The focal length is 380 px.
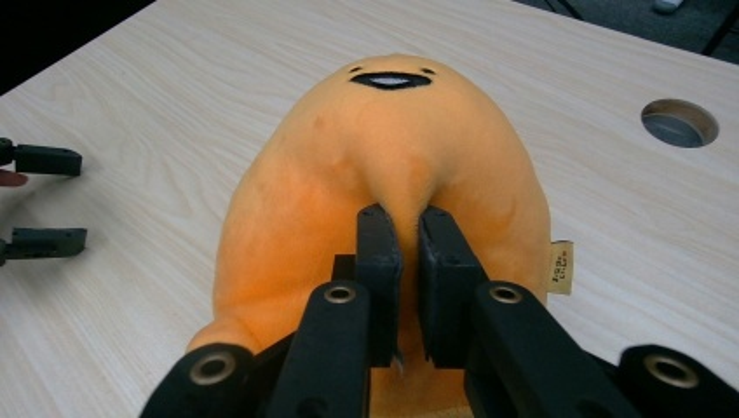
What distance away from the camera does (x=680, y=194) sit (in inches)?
9.98

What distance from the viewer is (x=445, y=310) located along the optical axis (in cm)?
7.6

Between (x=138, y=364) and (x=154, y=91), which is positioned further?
(x=154, y=91)

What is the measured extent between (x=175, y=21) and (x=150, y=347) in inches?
14.53

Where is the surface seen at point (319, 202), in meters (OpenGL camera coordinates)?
(-0.014, 0.002, -0.107)

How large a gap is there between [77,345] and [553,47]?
1.440ft

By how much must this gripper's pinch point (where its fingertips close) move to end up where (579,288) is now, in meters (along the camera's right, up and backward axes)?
(0.119, -0.042, -0.116)

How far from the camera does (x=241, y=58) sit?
0.38 meters

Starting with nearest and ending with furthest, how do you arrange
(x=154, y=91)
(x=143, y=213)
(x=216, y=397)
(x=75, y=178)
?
1. (x=216, y=397)
2. (x=143, y=213)
3. (x=75, y=178)
4. (x=154, y=91)

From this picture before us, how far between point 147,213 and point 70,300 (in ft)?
0.25

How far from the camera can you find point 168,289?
10.20 inches

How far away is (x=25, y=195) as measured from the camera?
0.32 m

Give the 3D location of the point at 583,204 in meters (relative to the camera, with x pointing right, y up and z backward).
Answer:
(0.146, 0.003, -0.258)

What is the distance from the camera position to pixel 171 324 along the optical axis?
245 mm

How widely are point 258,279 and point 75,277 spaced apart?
0.24 meters

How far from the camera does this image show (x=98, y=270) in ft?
0.89

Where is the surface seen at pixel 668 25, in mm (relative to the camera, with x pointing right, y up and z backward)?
(1004, 615, -1261)

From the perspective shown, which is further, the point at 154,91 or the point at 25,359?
the point at 154,91

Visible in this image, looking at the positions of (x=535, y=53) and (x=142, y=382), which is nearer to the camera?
(x=142, y=382)

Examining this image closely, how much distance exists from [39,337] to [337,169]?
27.4cm

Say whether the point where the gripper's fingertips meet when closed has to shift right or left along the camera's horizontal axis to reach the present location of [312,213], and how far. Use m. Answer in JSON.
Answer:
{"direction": "left", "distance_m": 0.025}

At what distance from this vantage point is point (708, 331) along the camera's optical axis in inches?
8.22

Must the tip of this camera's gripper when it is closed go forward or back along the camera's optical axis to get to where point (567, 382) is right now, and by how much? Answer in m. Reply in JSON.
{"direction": "back", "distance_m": 0.063}

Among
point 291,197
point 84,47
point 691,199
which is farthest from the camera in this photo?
point 84,47

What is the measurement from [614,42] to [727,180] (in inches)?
6.13

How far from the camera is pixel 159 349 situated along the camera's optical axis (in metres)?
0.24

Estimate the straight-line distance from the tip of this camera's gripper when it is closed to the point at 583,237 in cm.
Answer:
18.6
